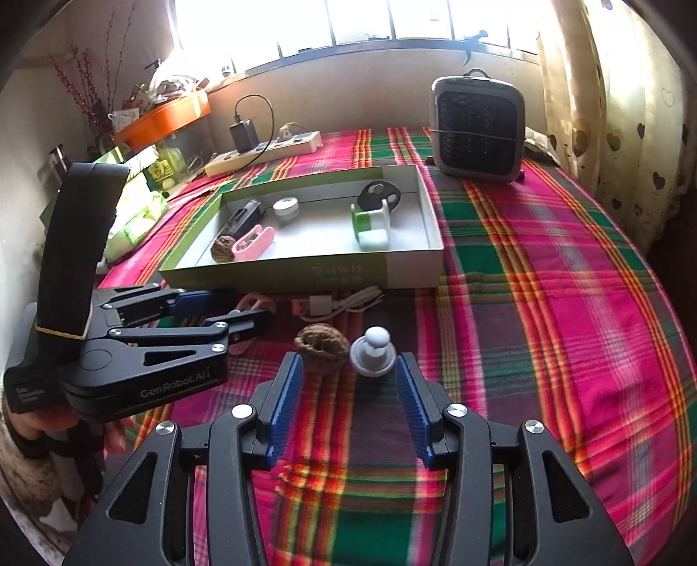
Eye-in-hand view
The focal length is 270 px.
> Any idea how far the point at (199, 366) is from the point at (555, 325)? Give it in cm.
21.4 centimetres
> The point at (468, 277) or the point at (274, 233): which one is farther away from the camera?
the point at (274, 233)
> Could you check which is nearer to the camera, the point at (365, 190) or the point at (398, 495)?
the point at (398, 495)
